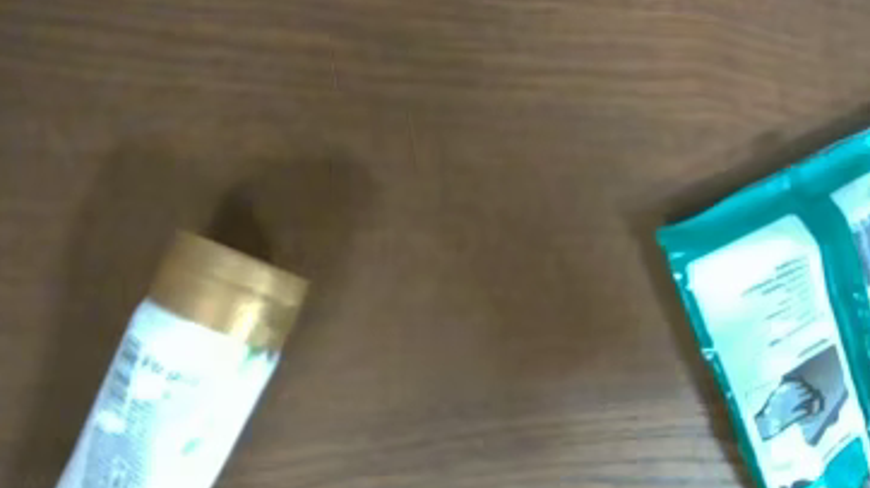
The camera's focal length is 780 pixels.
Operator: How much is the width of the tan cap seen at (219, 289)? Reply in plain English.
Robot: From the image, the width of the tan cap seen at (219, 289) is estimated at 0.024 m.
